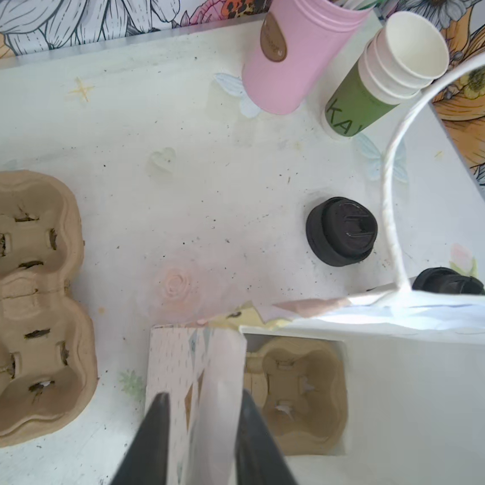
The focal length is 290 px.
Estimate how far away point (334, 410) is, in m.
0.304
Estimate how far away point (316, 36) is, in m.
0.325
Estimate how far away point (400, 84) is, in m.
0.339
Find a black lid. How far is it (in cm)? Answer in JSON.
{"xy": [342, 226], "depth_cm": 37.7}
